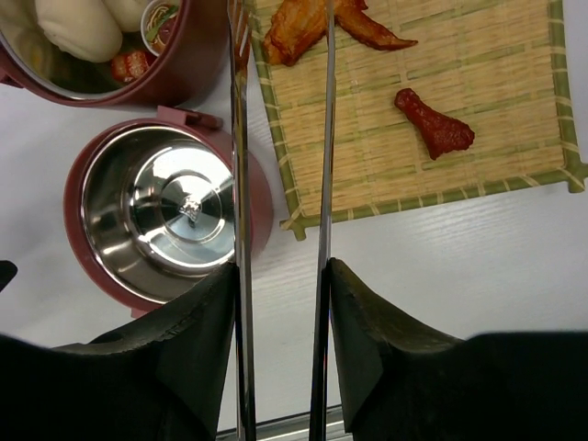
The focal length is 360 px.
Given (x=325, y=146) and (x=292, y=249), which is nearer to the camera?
(x=325, y=146)

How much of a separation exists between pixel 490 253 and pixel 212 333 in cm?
26.4

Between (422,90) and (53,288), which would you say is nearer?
(422,90)

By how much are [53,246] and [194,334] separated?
344mm

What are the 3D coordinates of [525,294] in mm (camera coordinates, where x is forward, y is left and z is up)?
(292, -187, -58)

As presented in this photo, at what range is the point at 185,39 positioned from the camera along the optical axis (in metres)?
0.206

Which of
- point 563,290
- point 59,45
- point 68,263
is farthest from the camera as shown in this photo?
point 68,263

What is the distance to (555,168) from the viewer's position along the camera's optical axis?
252mm

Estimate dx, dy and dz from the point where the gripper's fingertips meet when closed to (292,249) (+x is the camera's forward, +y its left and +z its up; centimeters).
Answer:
(16.4, -0.2, -0.3)

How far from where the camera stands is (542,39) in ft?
0.804

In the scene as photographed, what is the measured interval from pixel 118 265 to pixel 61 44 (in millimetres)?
163

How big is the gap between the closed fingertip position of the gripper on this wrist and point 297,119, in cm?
16.7

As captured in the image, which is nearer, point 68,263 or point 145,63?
point 145,63

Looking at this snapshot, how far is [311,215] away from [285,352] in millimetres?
138

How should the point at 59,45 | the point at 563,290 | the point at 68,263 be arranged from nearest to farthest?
the point at 59,45
the point at 563,290
the point at 68,263

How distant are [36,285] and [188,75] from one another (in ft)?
0.913

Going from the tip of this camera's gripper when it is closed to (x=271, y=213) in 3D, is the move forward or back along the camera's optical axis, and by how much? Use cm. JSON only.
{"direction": "forward", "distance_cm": 15.6}

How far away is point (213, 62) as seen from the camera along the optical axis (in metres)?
0.261

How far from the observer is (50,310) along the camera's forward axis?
36.8cm

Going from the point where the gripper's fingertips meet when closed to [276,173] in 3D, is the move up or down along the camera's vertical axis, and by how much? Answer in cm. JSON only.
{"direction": "up", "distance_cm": 6.1}

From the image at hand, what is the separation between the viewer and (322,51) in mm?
270

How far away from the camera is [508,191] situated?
0.275 meters

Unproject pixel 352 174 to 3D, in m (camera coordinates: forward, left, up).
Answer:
(0.285, -0.044, 0.038)

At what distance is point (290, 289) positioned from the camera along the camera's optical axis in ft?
1.056

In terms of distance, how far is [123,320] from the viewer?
1.174 feet

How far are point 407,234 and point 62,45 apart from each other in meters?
0.287

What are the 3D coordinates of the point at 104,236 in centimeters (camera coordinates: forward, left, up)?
(28.8, 15.3, -1.1)
